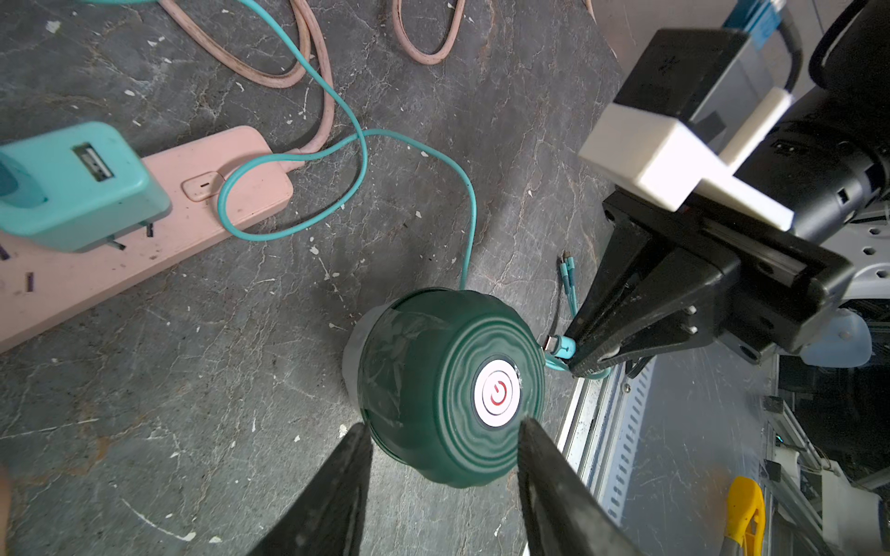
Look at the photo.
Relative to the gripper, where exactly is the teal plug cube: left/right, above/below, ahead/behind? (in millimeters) 122 mm to the left; 61 mm up; 42 mm forward
